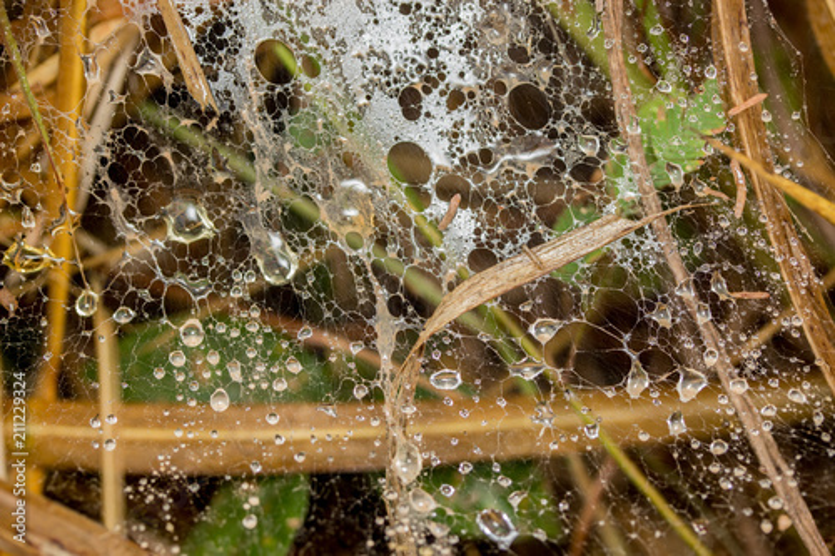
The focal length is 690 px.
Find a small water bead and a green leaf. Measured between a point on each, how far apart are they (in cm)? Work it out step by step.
Small water bead: pixel (187, 221), depth ≈ 6.2 cm
Green leaf: pixel (207, 373), depth ≈ 6.0 cm
Difference in the image plane ≈ 1.4 cm
Depth difference = 6.2 - 6.0 = 0.2 cm
Straight-line distance = √(difference in the image plane² + depth difference²) = √(1.4² + 0.2²) = 1.4 cm
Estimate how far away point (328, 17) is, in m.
0.061
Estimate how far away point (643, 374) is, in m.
0.060
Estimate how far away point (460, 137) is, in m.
0.061
